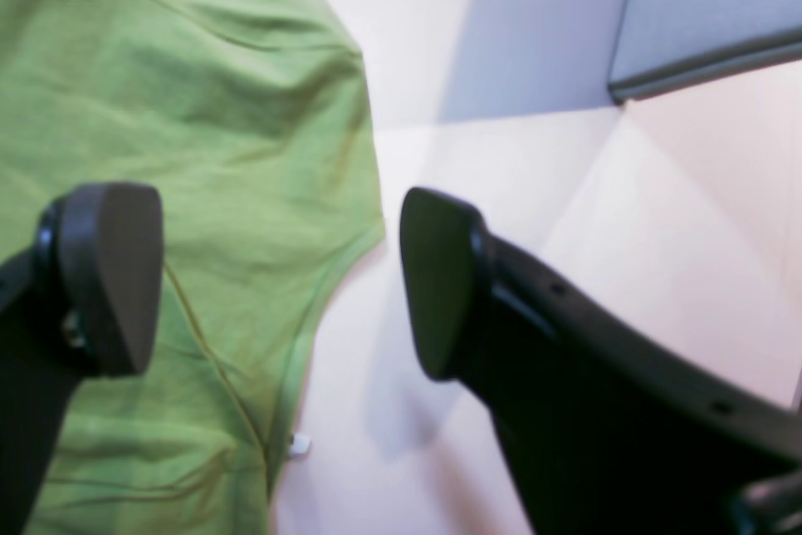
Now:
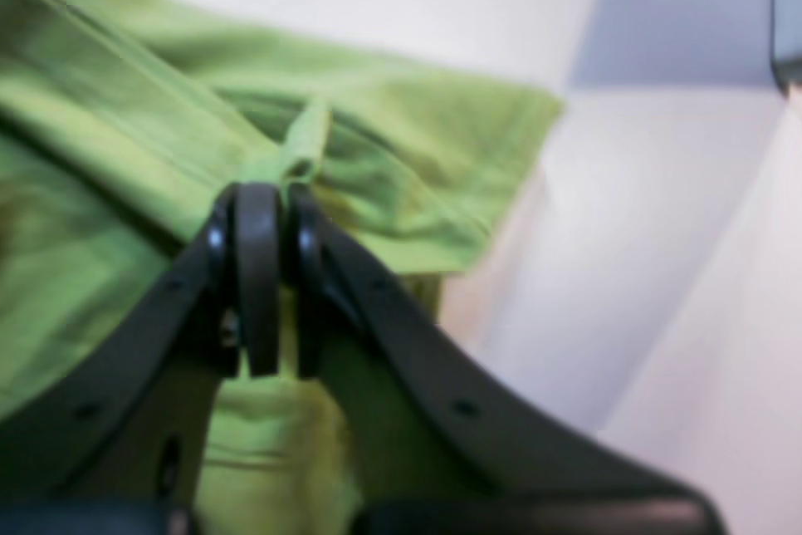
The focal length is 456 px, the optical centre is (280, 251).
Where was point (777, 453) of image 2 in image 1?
hidden
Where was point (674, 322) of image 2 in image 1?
hidden
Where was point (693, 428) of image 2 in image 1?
hidden
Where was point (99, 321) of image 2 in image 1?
hidden
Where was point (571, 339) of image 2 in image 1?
hidden
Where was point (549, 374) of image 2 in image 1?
hidden
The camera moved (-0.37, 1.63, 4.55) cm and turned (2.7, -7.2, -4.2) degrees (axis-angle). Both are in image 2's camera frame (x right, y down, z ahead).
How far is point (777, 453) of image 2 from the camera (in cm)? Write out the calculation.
In image 1: hidden, so can't triangulate
Estimated depth ≈ 24.6 cm
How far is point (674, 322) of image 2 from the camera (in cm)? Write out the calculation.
In image 1: hidden, so can't triangulate
Estimated depth ≈ 22.4 cm
